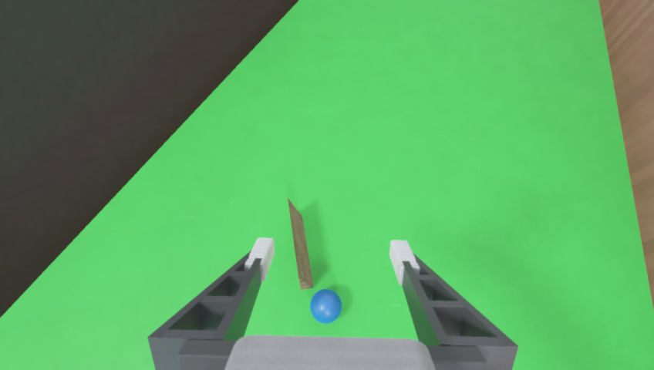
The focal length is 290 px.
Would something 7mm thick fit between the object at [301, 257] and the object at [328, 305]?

Yes

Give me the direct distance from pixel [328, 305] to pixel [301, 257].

Approximately 68mm

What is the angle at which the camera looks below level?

Approximately 58 deg

